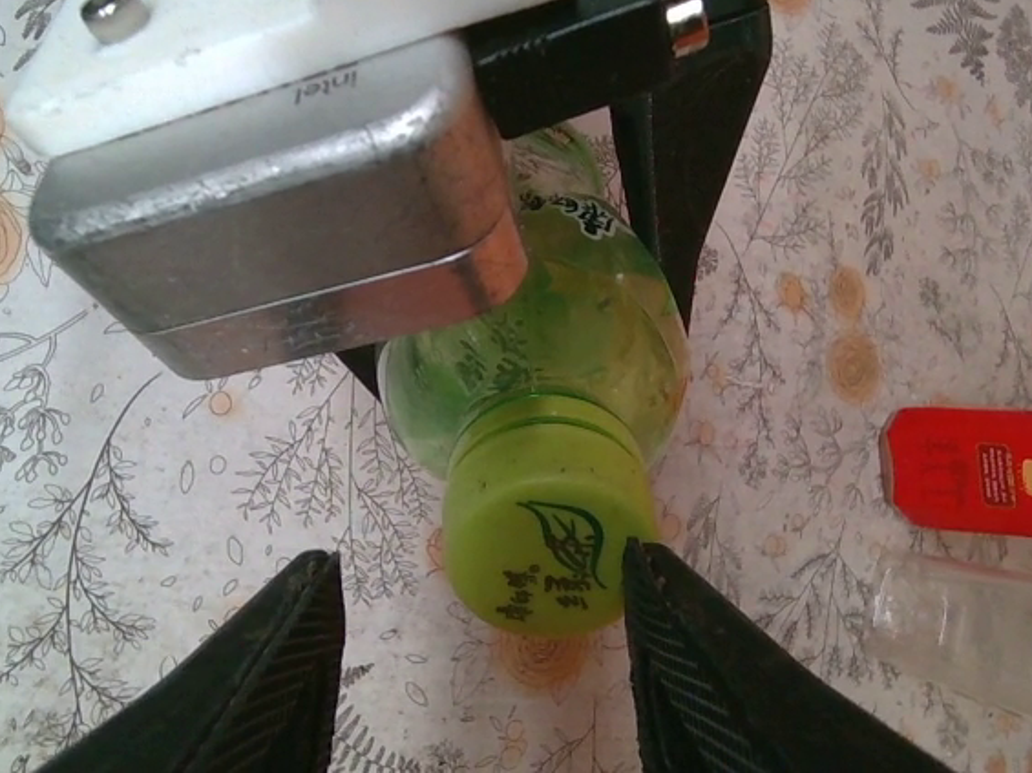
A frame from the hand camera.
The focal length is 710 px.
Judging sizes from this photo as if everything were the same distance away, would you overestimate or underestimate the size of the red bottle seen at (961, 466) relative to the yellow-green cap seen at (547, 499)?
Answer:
underestimate
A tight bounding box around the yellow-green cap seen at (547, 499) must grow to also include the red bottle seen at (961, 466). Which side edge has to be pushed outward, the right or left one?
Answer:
right
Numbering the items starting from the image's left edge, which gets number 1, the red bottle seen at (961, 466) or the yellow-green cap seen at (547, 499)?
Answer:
the yellow-green cap
